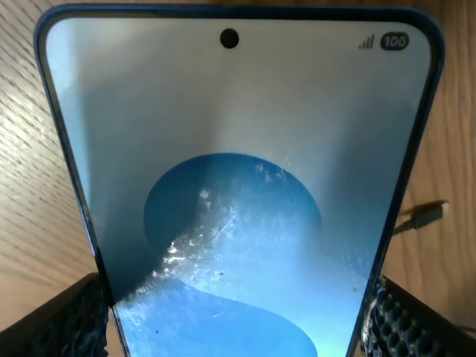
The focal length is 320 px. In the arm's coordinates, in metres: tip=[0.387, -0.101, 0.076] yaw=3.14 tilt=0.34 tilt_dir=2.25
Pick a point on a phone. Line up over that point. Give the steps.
Phone: at (240, 113)
Where the gripper would land: (236, 292)
Error right in the image ≈ 0.002 m
Error up in the image ≈ 0.056 m
Image right, in the arm's axes = (cos(yaw), sin(yaw)) = (cos(3.14), sin(3.14)) = (-1.000, 0.002)
Image up, in the arm's axes = (-sin(yaw), cos(yaw)) = (-0.002, -1.000)
Move = error right × image right + error up × image up = 0.002 × (-1.000, 0.002) + 0.056 × (-0.002, -1.000) = (-0.002, -0.056) m
New position = tip + move = (0.387, -0.101) + (-0.002, -0.056) = (0.385, -0.157) m
Distance to move = √((-0.002)² + (-0.056)²) = 0.056 m
Lined up before the move (within 0.02 m)? 0.056 ≥ 0.02, so no
